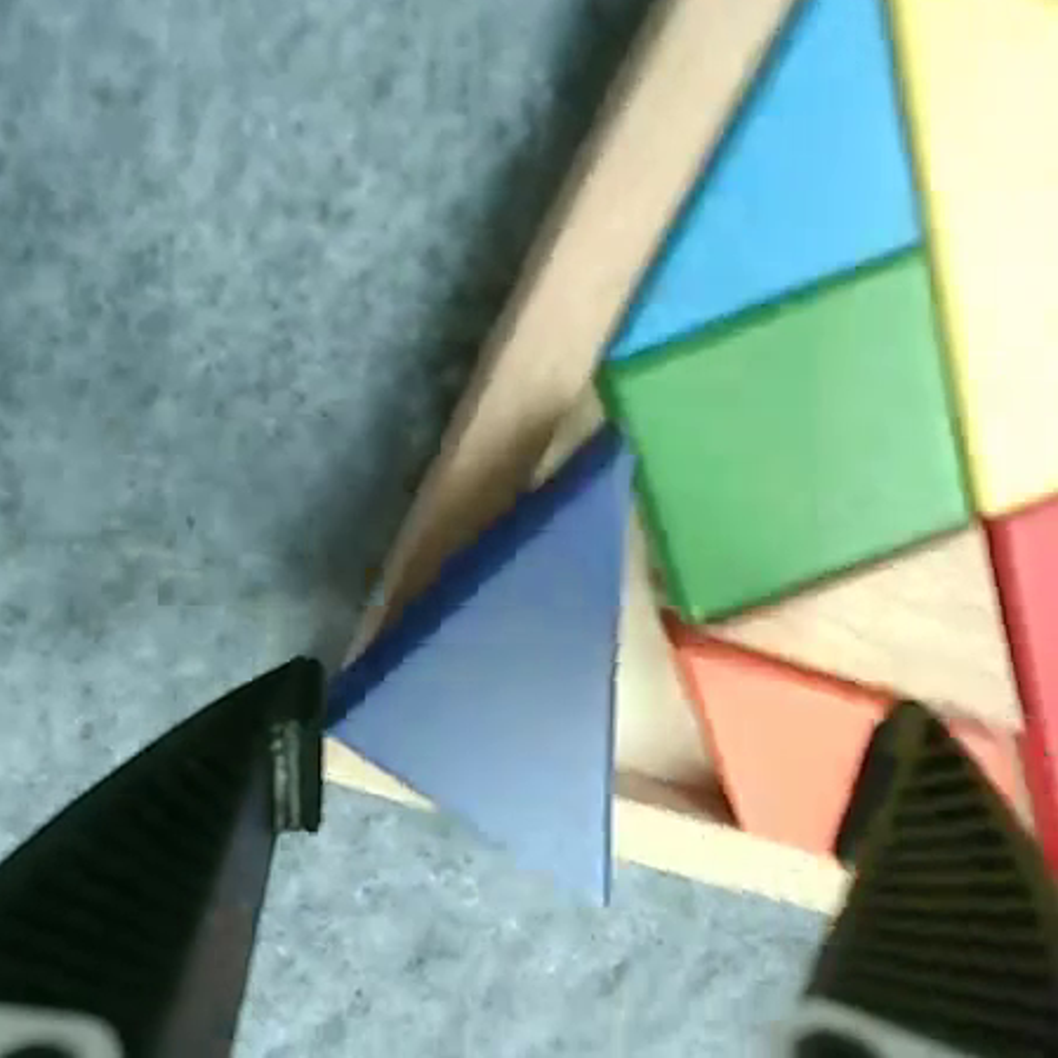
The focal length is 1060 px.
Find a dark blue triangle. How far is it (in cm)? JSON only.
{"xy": [519, 670], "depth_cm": 11.9}
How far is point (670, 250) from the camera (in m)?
0.111
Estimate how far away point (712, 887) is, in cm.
15.9
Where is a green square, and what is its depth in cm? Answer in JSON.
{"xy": [790, 434], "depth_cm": 11.9}
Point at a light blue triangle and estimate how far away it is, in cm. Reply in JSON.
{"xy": [790, 161], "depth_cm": 10.7}
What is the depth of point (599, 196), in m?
0.109
